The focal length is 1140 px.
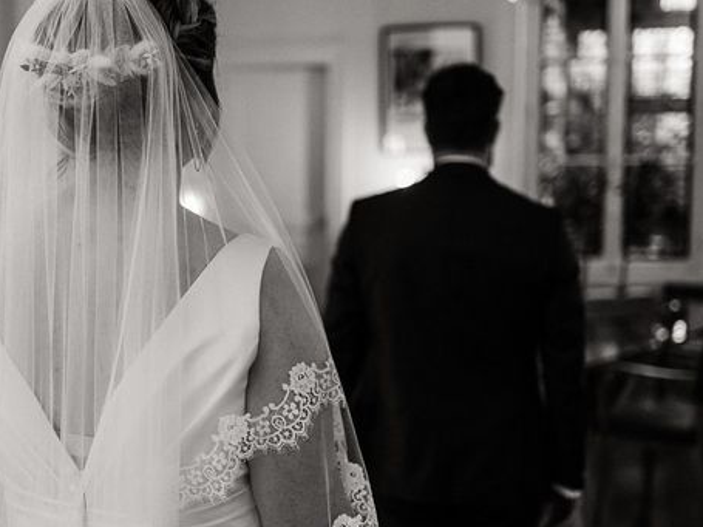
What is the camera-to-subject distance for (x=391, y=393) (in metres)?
2.45

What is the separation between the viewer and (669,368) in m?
5.13

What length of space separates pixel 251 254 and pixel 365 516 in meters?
0.38

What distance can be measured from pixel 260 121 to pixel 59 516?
23.6 ft

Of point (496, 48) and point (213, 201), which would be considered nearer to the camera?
point (213, 201)

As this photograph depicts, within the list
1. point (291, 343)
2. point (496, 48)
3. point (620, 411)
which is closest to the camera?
point (291, 343)

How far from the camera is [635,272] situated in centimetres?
795

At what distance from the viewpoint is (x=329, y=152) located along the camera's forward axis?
8.11m

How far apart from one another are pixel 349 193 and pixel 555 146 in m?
1.47

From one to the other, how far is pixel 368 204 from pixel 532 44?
18.3 ft

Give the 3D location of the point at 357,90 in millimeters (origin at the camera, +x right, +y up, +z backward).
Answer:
(42, 1203, -8003)

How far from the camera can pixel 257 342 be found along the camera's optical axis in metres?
1.28

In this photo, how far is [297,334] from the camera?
1297 millimetres

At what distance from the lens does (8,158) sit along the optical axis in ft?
4.59

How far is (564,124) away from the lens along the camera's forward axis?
8.07 meters

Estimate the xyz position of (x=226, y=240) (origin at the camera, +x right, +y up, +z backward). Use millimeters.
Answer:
(-147, 27, -1336)

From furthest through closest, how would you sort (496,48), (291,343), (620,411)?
(496,48) > (620,411) > (291,343)

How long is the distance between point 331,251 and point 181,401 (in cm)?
682

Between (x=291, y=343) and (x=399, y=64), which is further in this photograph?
(x=399, y=64)

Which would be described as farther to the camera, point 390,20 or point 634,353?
point 390,20

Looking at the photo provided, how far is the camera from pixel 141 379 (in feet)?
4.19

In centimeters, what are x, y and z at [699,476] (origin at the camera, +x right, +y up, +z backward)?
(163, -100, -541)

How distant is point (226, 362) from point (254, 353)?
33 millimetres
